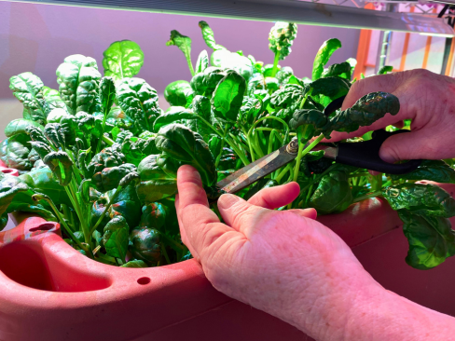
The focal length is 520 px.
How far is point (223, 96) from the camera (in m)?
0.452
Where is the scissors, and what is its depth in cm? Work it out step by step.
Location: (330, 150)
Endpoints: (218, 182), (420, 159)
Span in the image = sqrt((420 - 218)^2 + (182 - 159)^2) = 203 px
Actual span ≈ 17.2 cm
Depth = focal length * actual span / span in the image = 520 * 17.2 / 203 = 44.1 cm
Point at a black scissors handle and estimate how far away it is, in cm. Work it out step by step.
Location: (369, 150)
Endpoints: (324, 114), (406, 172)
Span in the image = sqrt((406 - 324)^2 + (172 - 114)^2) = 100 px
Actual span ≈ 8.7 cm
Depth = focal length * actual span / span in the image = 520 * 8.7 / 100 = 45.2 cm
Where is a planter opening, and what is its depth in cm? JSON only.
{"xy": [43, 268], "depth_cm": 40.4}
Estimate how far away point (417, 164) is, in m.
0.461
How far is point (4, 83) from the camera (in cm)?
63.9
